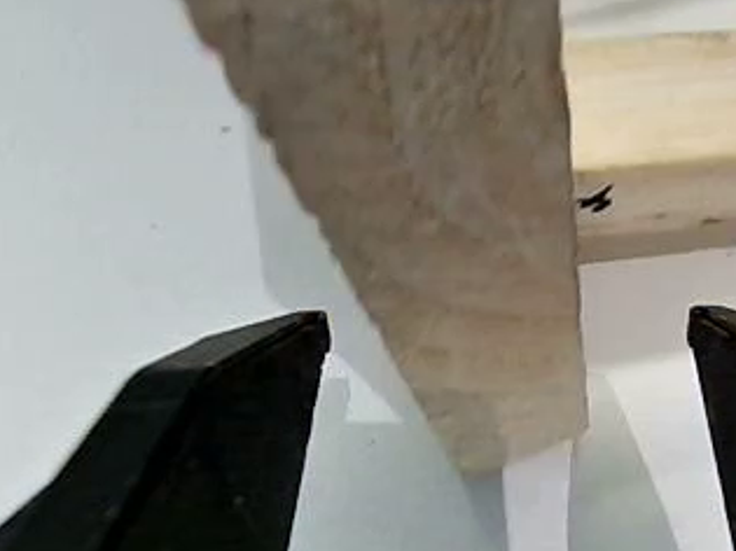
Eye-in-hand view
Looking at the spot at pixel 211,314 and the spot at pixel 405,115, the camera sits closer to the spot at pixel 405,115.
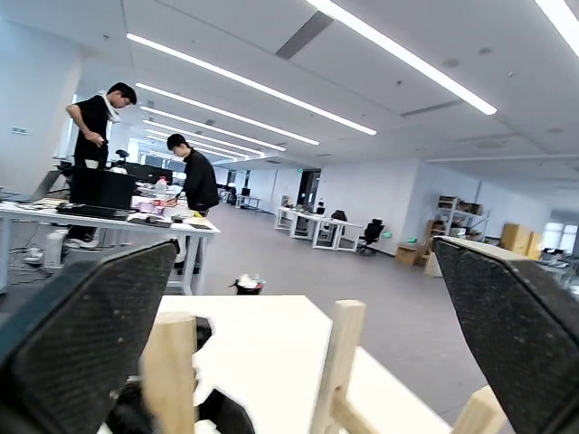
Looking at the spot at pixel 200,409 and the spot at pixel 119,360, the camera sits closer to the spot at pixel 119,360.
